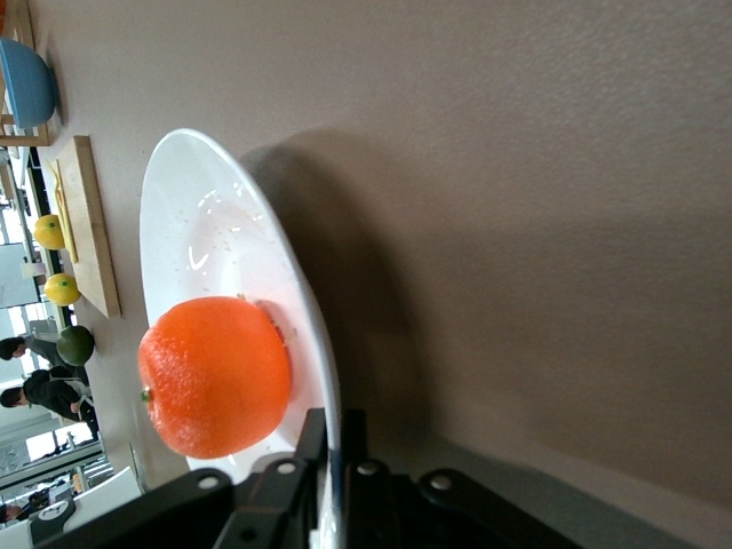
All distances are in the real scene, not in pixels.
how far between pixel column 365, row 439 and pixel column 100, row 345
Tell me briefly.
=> My estimate is 0.911 m.
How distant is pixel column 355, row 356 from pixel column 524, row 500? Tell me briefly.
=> Approximately 0.079 m.
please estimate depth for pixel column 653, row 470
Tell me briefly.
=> The depth is 0.098 m.
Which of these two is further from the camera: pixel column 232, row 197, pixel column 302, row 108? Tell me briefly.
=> I'd go with pixel column 232, row 197.
